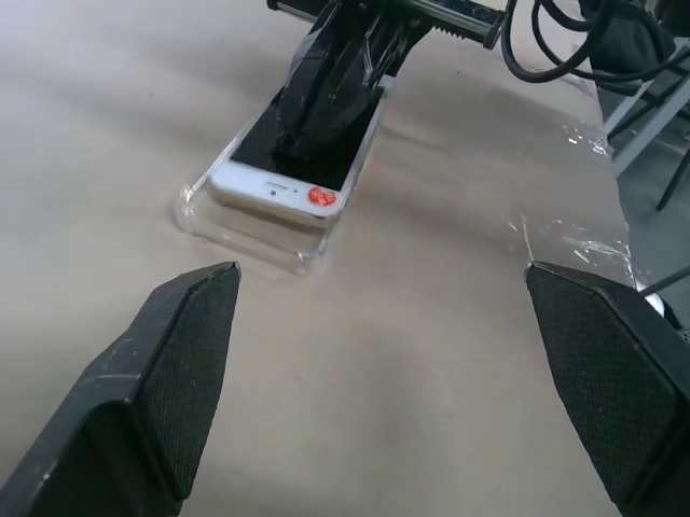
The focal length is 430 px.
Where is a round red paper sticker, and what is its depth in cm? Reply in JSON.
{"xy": [319, 196], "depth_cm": 16.9}
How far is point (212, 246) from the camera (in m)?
0.152
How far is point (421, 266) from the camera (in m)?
0.172
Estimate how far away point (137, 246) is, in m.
0.143
